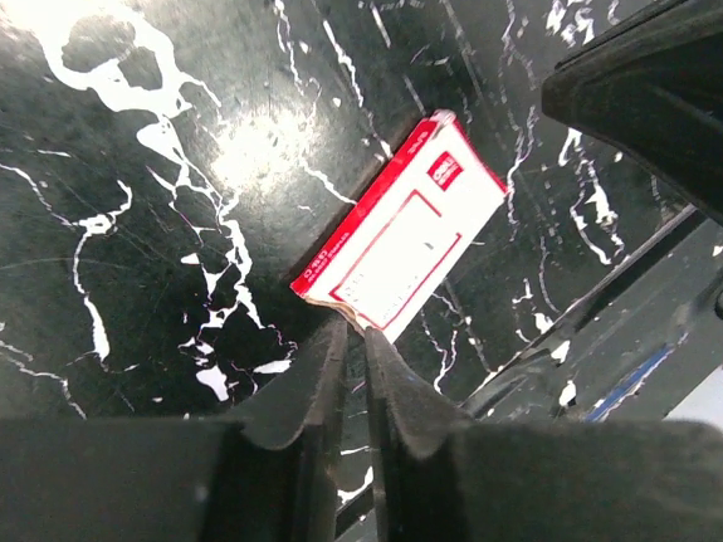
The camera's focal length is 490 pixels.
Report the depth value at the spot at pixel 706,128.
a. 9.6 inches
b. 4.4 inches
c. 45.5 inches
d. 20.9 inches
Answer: b. 4.4 inches
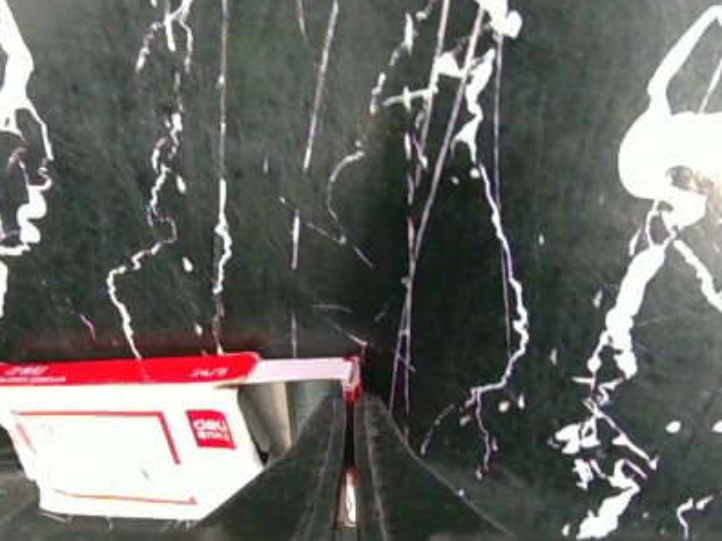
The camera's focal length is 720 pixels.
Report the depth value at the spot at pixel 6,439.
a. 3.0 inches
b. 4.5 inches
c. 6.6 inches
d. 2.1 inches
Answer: c. 6.6 inches
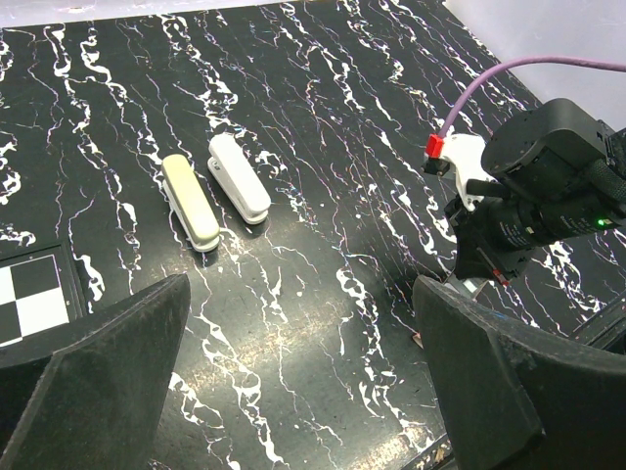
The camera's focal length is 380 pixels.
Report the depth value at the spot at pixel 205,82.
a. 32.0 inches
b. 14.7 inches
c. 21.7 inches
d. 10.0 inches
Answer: c. 21.7 inches
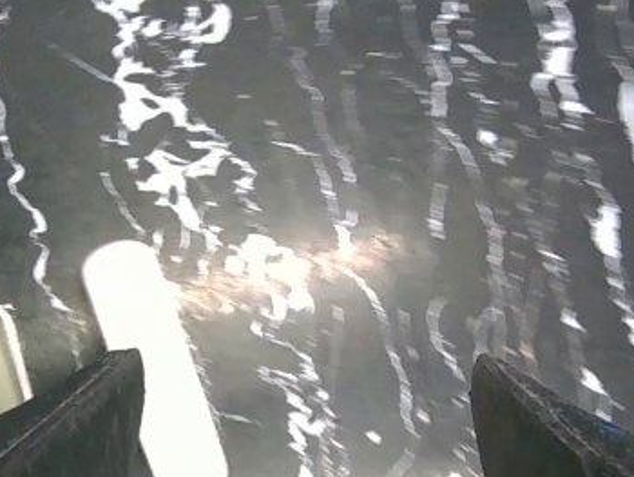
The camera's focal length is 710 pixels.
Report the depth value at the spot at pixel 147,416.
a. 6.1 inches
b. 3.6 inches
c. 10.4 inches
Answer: c. 10.4 inches
